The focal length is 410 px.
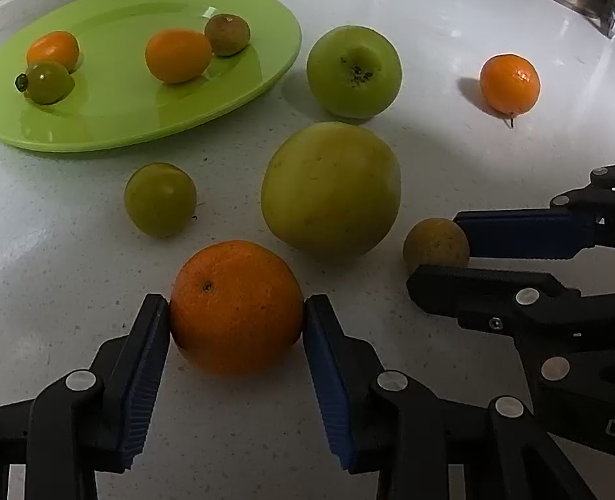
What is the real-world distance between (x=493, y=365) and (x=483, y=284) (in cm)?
4.4

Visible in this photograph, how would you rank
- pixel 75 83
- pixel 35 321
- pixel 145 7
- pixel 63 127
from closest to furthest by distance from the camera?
1. pixel 35 321
2. pixel 63 127
3. pixel 75 83
4. pixel 145 7

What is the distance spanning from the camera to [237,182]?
17.5cm

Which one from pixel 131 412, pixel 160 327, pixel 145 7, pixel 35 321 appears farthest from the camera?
pixel 145 7

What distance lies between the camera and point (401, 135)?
0.672 ft

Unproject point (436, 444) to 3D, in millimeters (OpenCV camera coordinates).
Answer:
(25, 35, 65)

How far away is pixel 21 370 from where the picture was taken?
0.116 m

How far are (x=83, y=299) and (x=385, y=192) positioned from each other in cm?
11.7

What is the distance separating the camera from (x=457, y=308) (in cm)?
11.9

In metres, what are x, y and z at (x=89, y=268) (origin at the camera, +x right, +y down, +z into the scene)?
(-0.085, 0.009, 0.143)

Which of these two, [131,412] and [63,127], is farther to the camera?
[63,127]

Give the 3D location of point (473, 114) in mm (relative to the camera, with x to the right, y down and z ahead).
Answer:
(105, -79, 224)

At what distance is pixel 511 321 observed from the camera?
10.1 cm

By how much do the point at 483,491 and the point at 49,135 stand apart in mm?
209

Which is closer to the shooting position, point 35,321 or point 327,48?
point 35,321

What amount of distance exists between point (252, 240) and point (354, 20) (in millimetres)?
227

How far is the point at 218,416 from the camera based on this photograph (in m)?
0.120

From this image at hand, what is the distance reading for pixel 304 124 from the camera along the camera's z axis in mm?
202

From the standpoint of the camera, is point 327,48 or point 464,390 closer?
point 464,390

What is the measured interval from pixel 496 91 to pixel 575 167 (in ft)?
0.227

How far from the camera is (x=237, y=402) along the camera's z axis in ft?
0.406

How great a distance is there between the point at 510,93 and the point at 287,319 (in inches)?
7.61

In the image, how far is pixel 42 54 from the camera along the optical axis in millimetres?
185
